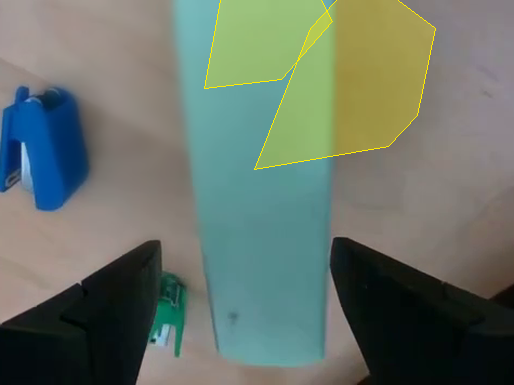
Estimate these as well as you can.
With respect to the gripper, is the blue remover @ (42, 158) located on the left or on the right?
left

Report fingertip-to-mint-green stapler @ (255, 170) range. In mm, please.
around 50 millimeters

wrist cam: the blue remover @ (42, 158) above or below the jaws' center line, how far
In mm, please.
28 millimeters up

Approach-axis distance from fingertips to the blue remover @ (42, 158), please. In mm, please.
around 8 millimeters

